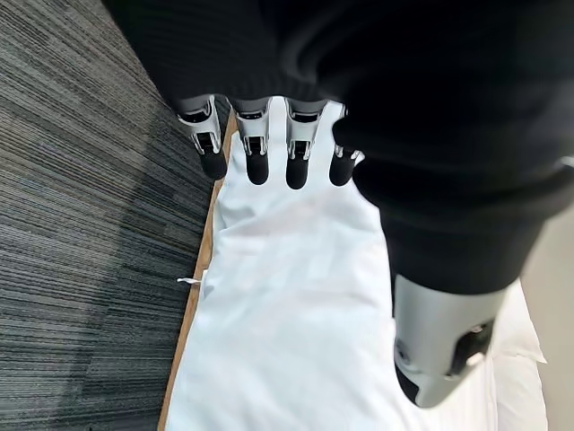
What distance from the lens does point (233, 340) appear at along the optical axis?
308 millimetres

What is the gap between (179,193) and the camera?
0.747 meters

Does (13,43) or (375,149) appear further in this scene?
(13,43)

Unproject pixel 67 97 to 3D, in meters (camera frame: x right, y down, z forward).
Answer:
(-0.454, -0.271, 0.565)

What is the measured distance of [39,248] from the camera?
50.4cm

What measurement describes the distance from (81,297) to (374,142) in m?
0.667

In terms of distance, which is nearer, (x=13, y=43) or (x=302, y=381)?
(x=302, y=381)

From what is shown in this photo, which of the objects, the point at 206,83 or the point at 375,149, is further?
the point at 206,83

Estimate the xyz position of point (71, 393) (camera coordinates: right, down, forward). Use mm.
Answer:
(-408, 297, 516)

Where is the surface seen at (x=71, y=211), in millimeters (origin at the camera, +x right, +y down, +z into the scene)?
(-433, -40, 550)

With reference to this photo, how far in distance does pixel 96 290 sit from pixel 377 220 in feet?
1.876

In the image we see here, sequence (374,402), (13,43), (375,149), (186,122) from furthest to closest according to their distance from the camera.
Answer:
1. (13,43)
2. (374,402)
3. (186,122)
4. (375,149)

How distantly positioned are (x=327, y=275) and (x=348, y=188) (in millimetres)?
104

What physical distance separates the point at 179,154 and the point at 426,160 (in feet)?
2.653

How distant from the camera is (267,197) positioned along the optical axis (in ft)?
1.191

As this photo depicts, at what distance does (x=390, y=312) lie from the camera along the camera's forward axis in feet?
0.901

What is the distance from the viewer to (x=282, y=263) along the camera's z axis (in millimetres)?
320

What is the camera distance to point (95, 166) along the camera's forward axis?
1.949ft

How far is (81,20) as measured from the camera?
0.600 metres

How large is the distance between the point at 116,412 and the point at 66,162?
0.511 metres

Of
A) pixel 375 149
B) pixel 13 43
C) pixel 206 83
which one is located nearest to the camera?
pixel 375 149

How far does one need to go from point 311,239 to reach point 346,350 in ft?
0.393

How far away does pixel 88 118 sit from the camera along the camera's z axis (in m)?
0.593
